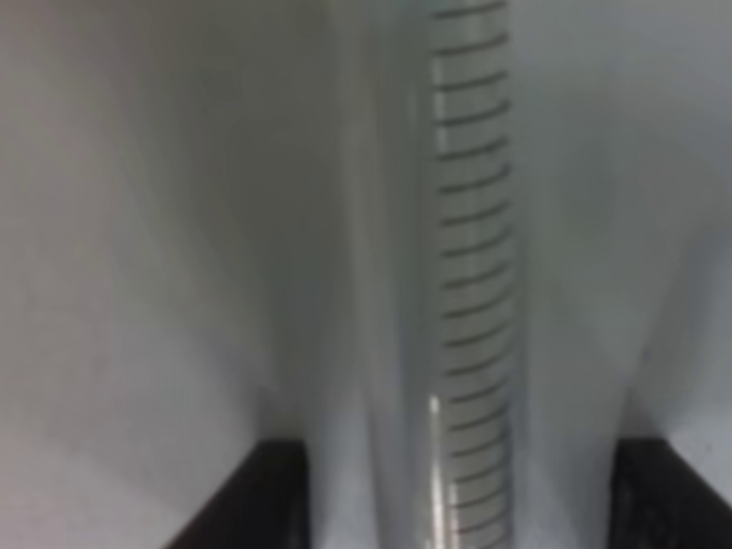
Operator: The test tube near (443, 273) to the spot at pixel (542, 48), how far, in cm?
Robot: 2.8
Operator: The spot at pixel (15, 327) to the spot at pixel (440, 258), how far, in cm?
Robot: 5.0
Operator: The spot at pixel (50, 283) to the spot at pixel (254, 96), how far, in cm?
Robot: 3.2
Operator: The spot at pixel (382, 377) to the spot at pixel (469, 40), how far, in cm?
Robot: 4.1
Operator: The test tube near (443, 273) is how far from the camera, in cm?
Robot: 11.4
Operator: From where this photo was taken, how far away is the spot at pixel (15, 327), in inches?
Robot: 4.7
